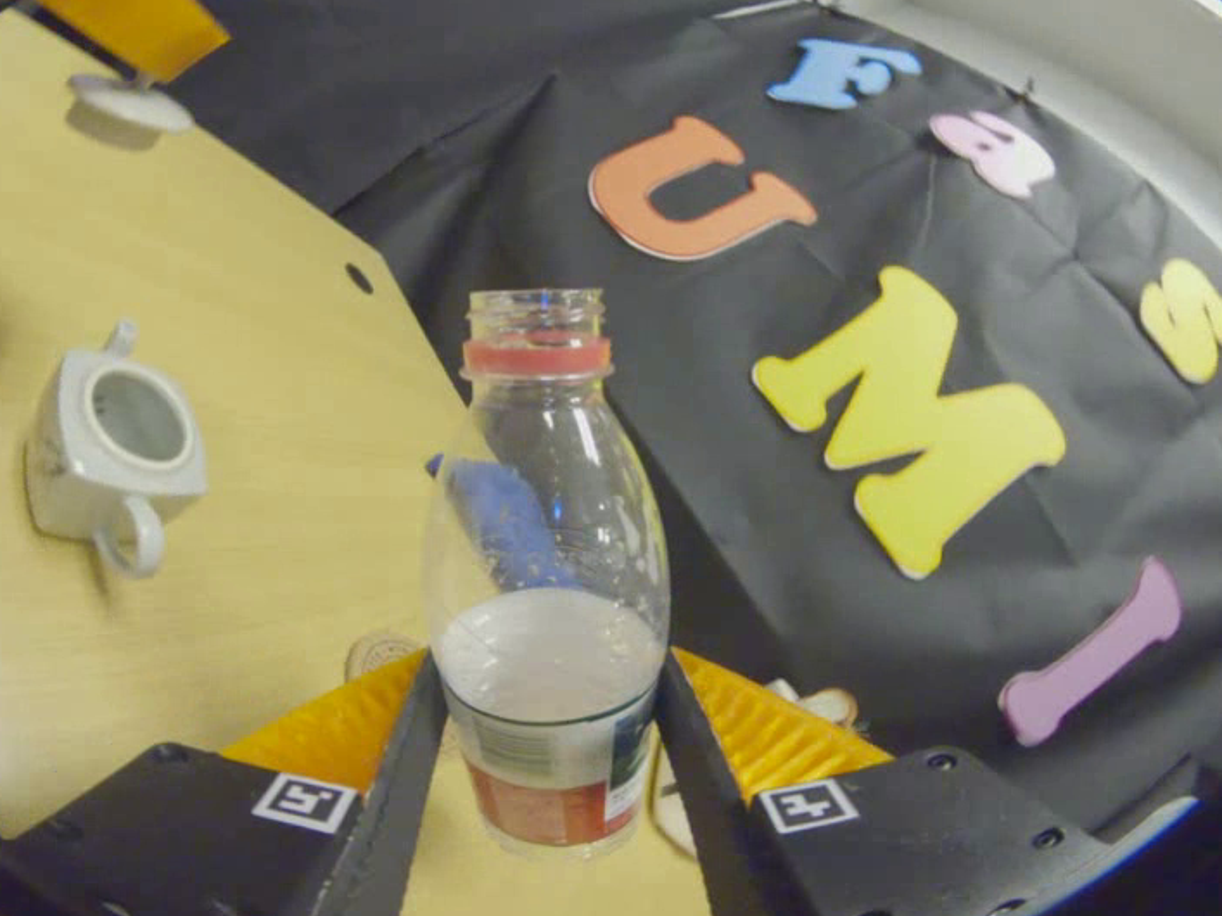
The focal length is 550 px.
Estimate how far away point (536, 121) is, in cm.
105.3
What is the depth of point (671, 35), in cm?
112.6
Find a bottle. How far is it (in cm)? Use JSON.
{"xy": [543, 534], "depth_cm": 10.8}
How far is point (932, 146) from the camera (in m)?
0.78
